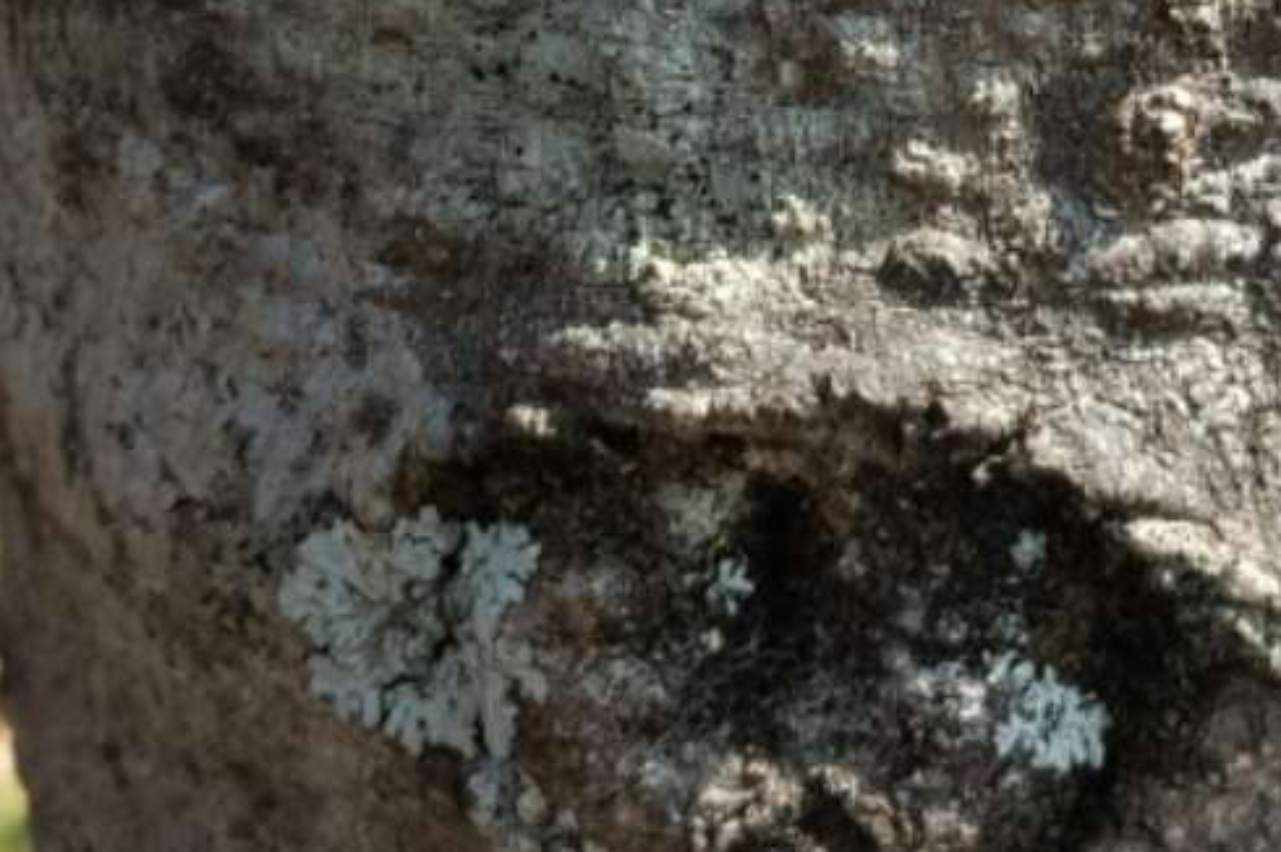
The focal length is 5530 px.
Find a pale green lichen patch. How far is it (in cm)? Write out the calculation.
Location: (424, 641)
Edge pixels: (354, 518), (537, 845)
Size in pixels = √((537 - 354)² + (845 - 518)²) = 375 px
Actual size ≈ 3.6 cm
Depth = focal length × actual size / size in pixels = 5530 × 3.6 / 375 = 53.1 cm
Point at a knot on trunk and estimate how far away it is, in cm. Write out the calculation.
Location: (777, 657)
Edge pixels: (283, 605), (1237, 688)
Size in pixels = √((1237 - 283)² + (688 - 605)²) = 958 px
Actual size ≈ 9.0 cm
Depth = focal length × actual size / size in pixels = 5530 × 9.0 / 958 = 52.0 cm
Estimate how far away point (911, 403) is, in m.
0.515
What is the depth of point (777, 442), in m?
0.517
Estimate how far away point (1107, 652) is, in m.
0.524
